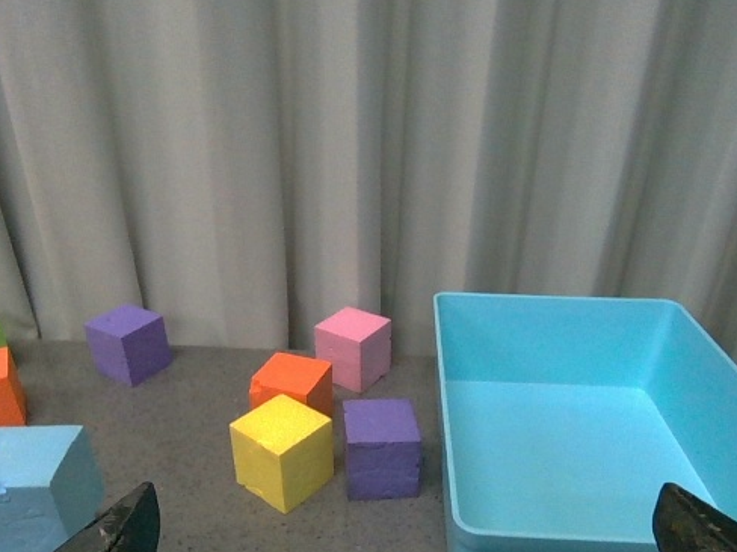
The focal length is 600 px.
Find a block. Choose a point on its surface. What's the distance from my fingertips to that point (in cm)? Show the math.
Where the fingertips would meet: pixel (392, 499), depth ≈ 10.0 cm
Block: pixel (281, 444), depth ≈ 46.1 cm
Ahead = object depth − fingertip depth = 46.1 − 10.0 = 36.1 cm
Right of the fingertips ≈ -5.7 cm
Down from the fingertips ≈ 3.8 cm
Straight-line distance = √(ahead² + right² + down²) = √(36.1² + (-5.7)² + 3.8²) = 36.7 cm
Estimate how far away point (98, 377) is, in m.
0.67
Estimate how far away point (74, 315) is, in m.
0.71
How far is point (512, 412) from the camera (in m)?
0.60
